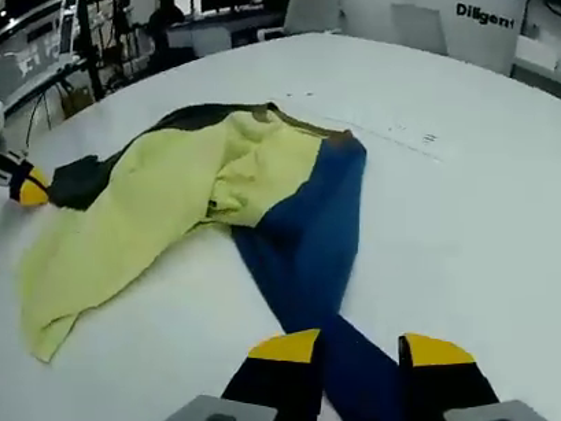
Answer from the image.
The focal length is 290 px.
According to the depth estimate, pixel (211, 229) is 23.5 cm from the camera.
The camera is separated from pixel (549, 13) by 102.5 cm.
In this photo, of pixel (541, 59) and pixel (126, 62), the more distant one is pixel (126, 62).
